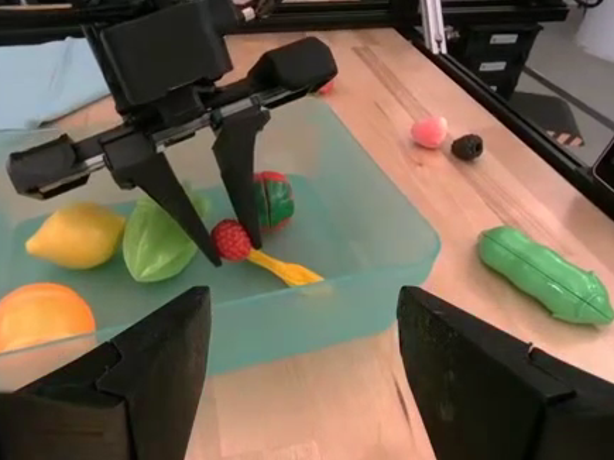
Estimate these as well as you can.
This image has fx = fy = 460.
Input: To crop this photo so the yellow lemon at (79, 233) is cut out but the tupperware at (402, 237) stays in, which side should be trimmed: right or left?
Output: left
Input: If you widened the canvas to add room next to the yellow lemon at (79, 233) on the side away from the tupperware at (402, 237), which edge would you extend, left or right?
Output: left
